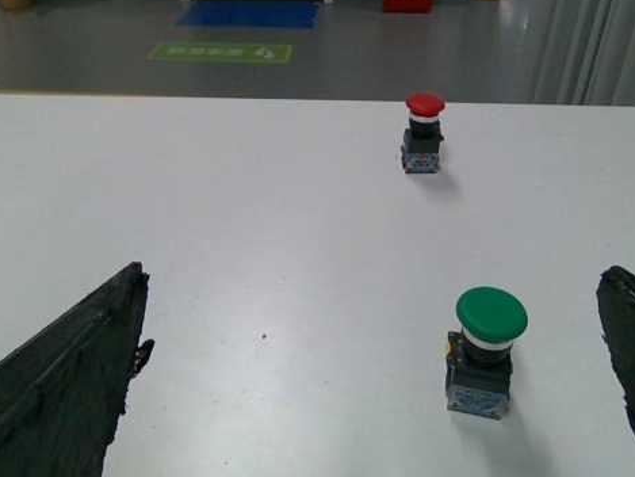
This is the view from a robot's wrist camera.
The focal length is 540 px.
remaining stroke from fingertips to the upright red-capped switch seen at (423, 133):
39.3 centimeters.
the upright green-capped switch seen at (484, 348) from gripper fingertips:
21.3 centimeters.
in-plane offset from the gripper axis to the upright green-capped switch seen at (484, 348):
Right: 7.8 centimeters, then down: 15.8 centimeters.
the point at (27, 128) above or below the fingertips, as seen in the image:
Above.
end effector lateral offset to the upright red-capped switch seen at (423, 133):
Right: 9.1 centimeters.
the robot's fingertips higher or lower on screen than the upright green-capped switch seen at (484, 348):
Higher.
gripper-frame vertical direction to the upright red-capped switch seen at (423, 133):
Down.
